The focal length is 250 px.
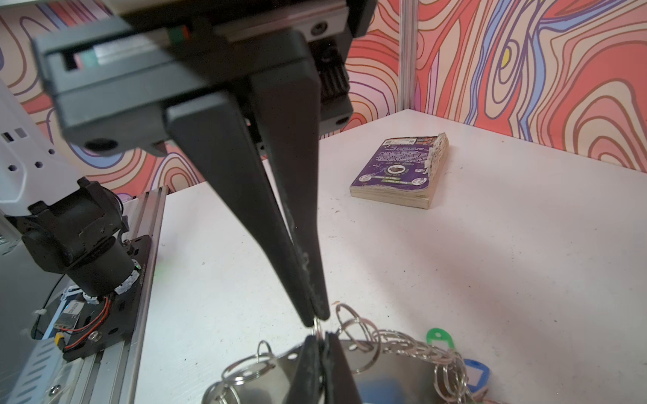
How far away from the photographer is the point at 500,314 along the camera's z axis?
25.0 cm

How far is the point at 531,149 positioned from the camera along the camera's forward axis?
486mm

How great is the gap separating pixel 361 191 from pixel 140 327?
354 millimetres

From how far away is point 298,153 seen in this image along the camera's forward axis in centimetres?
7.7

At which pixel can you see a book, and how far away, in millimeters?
(400, 175), 430 millimeters

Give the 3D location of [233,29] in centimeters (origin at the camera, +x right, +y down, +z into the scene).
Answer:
(-2.6, -4.8, 7.4)

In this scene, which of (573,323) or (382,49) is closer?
(573,323)

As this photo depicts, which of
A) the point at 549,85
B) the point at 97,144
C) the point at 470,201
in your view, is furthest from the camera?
the point at 549,85

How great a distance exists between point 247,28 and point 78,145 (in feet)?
0.190

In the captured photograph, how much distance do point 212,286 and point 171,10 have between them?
1.075 ft

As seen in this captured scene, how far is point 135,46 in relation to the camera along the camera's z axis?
68 millimetres

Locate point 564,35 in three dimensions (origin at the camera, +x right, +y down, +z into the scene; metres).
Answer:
(0.413, -0.267, 0.446)

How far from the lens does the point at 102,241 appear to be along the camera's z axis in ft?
1.030

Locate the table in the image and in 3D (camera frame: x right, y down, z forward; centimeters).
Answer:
(518, 272), at (21.5, 7.3, 28.4)

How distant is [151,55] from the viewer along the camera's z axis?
0.068 m

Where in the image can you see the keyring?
(400, 366)

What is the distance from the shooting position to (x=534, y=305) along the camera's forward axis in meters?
0.252

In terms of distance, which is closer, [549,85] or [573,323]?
[573,323]

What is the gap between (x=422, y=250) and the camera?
327 mm

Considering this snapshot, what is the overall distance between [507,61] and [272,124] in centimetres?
65.8
